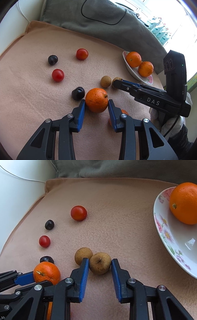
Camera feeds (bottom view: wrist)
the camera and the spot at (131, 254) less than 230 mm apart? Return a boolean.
True

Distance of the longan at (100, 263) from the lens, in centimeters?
Approximately 11.4 cm

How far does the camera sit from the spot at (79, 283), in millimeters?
Approximately 78 mm

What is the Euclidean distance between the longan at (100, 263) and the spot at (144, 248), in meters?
Approximately 0.064 m

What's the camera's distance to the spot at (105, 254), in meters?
Approximately 0.121 m

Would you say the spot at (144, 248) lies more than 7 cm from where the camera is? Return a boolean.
True

